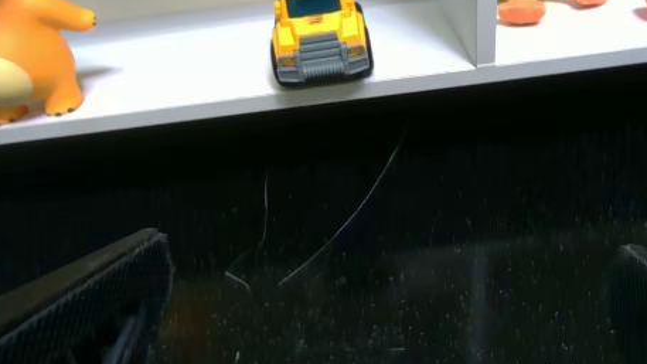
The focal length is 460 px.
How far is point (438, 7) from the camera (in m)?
0.392
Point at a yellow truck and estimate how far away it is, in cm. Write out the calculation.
Position in the image: (320, 34)
Opposite edges: (275, 21), (362, 10)
Size in pixels = √((362 − 275)² + (21 − 10)²) = 88 px
Real size ≈ 5.5 cm
Distance = focal length × real size ÷ size in pixels = 460 × 5.5 ÷ 88 = 28.8 cm
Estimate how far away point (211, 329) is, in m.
0.264
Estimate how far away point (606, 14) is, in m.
0.344
